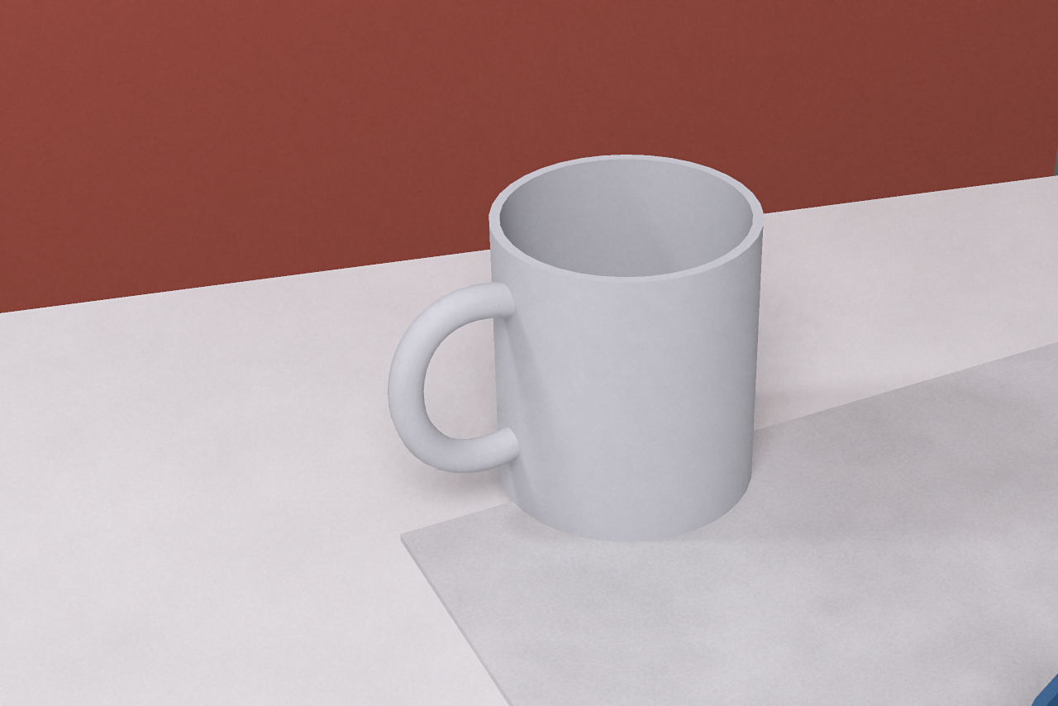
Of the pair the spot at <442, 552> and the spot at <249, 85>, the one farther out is the spot at <249, 85>.
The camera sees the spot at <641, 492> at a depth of 20.6in.
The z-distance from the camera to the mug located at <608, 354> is 19.6in.
